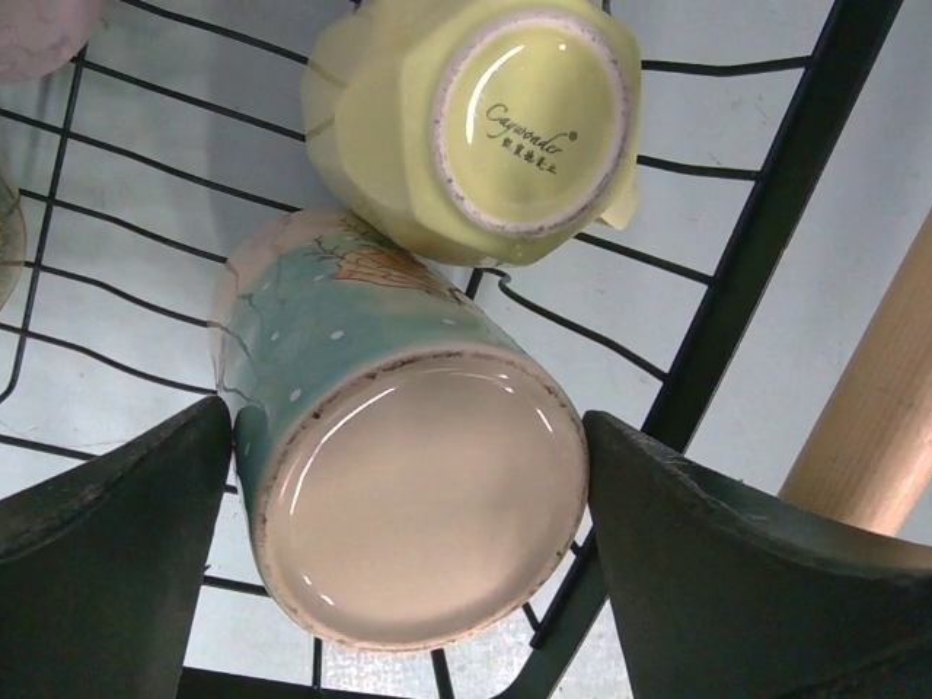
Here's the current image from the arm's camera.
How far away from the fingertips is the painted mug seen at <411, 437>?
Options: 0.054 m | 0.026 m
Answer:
0.026 m
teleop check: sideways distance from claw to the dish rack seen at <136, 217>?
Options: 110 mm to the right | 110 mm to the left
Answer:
110 mm to the left
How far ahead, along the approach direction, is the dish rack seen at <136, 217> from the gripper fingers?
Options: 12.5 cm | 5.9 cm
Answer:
12.5 cm
